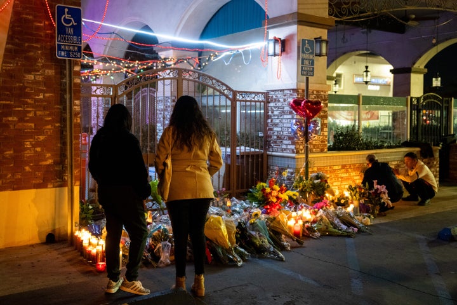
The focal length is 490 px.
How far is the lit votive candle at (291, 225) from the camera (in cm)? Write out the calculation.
Opposite edges: (293, 218), (291, 233)
Actual span ≈ 23.1 cm
Apparent span = √((293 - 291)² + (233 - 218)²) = 15 px
Distance = focal length × actual span / apparent span = 490 × 23.1 / 15 = 754.6 cm
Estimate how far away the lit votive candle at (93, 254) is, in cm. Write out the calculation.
Opposite edges: (93, 246), (93, 263)
Actual span ≈ 20.1 cm
Apparent span = 263 - 246 = 17 px
Distance = focal length × actual span / apparent span = 490 × 20.1 / 17 = 579.4 cm
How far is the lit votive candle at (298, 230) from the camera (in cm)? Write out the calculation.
Opposite edges: (298, 223), (297, 237)
Actual span ≈ 21.6 cm
Apparent span = √((298 - 297)² + (237 - 223)²) = 14 px
Distance = focal length × actual span / apparent span = 490 × 21.6 / 14 = 756.0 cm
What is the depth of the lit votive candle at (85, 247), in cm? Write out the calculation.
Opposite edges: (85, 238), (85, 258)
Actual span ≈ 25.1 cm
Apparent span = 258 - 238 = 20 px
Distance = focal length × actual span / apparent span = 490 × 25.1 / 20 = 615.0 cm
